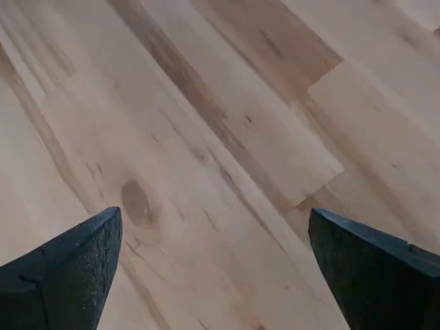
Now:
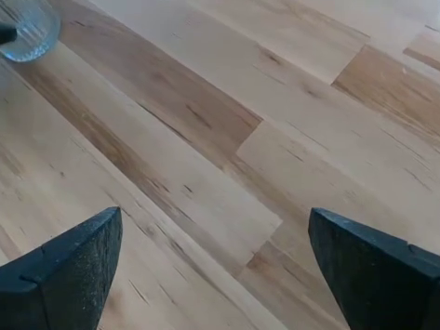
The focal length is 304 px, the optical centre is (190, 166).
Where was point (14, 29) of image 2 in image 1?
out of view
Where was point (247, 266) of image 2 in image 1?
[297, 207]
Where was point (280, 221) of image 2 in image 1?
[341, 169]
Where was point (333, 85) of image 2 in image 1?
[435, 33]
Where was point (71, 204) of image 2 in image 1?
[121, 114]
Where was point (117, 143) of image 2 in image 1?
[179, 60]
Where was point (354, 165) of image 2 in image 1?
[437, 125]
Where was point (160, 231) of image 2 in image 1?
[211, 157]
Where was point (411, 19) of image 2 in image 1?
out of view
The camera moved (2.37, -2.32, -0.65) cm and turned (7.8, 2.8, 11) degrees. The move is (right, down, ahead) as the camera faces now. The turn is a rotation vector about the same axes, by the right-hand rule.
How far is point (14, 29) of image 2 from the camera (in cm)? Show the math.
Same point in image 1: out of view, so can't triangulate
Estimated depth ~ 22.4 cm
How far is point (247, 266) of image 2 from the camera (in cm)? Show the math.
Same point in image 1: (297, 207)
Lens distortion: small
With the camera's turn undone = (297, 207) rotated by (-7.8, -2.8, -11) degrees = (293, 229)
Disparity in x = 293 - 247 = 46 px
Pixels from centre = 293 - 190 = 103 px
Depth = (focal length * move right - pixels from centre * move ahead) / disparity = (304 * 2.37 - 103 * (-0.65)) / 46 = (720.48 - (-66.95)) / 46 = 787.43 / 46 = 17.1 cm
